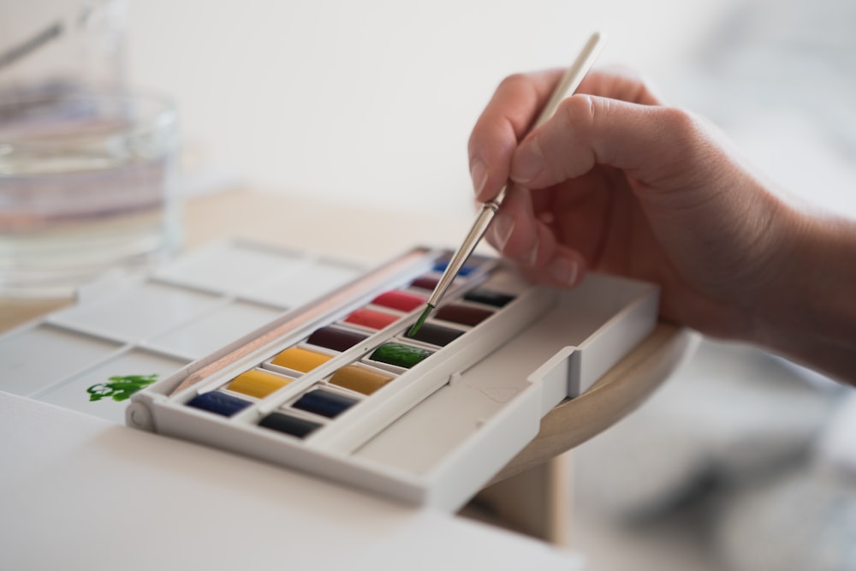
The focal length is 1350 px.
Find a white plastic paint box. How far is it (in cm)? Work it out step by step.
Location: (400, 381)
Endpoints: (130, 424), (652, 325)
Apparent size = √((652 - 130)² + (424 - 325)²) = 531 px
Real size ≈ 14.8 cm
Distance = focal length · real size / apparent size = 1350 · 14.8 / 531 = 37.6 cm
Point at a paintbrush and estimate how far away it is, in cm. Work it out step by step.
Location: (497, 202)
Endpoints: (410, 336), (600, 35)
Apparent size = √((600 - 410)² + (336 - 35)²) = 356 px
Real size ≈ 11.4 cm
Distance = focal length · real size / apparent size = 1350 · 11.4 / 356 = 43.2 cm
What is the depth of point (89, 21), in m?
0.576
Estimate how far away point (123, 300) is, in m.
0.465
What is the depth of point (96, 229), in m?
0.495
